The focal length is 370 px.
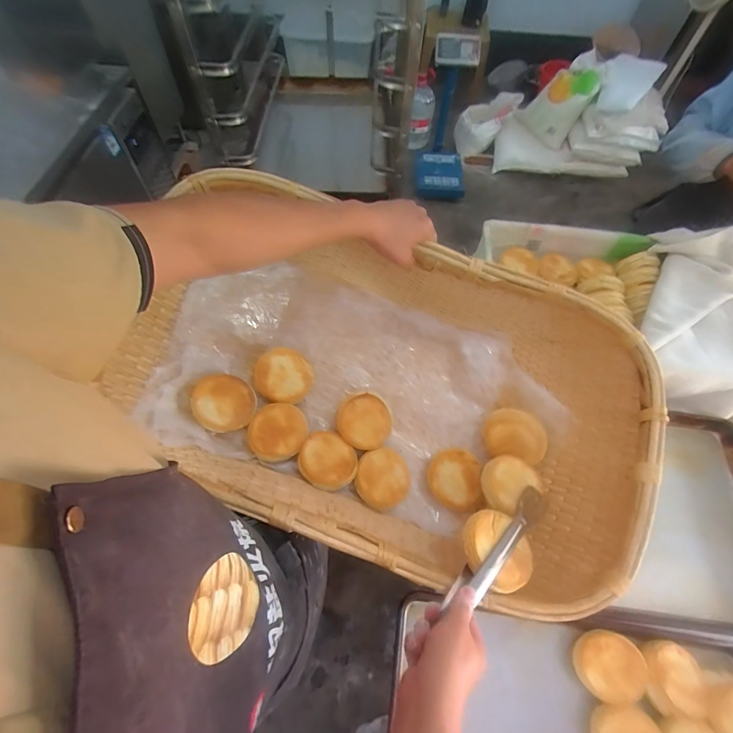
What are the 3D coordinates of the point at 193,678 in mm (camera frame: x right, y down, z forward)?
(-129, 233, 274)

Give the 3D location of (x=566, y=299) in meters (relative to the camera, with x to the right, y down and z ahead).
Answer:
(0.314, -0.105, 0.574)

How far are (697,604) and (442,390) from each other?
61.5cm

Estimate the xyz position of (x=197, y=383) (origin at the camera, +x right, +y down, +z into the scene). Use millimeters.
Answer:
(-282, 28, 612)

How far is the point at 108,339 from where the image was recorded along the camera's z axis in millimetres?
297

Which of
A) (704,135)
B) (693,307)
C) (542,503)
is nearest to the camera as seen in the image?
(542,503)

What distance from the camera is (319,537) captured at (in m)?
0.488

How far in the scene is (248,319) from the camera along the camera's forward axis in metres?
0.663

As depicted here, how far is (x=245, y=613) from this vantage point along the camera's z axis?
33.3cm

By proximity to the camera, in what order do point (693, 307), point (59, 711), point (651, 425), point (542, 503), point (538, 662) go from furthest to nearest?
point (693, 307)
point (538, 662)
point (542, 503)
point (651, 425)
point (59, 711)

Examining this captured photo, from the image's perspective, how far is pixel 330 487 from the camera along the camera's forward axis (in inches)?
24.73

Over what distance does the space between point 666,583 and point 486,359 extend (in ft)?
1.810

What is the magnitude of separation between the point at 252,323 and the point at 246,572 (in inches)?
17.11

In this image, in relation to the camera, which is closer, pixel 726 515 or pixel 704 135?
pixel 726 515

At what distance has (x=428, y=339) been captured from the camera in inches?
28.56

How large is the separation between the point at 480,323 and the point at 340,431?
327 mm

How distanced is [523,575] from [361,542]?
0.219 meters

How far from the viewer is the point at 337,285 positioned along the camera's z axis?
2.364 feet

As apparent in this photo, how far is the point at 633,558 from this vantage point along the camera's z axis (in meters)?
0.480

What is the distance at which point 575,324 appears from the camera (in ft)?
2.041

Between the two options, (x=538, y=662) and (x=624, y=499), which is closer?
(x=624, y=499)

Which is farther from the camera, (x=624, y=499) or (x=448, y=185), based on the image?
(x=448, y=185)

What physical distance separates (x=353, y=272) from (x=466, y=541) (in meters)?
0.491
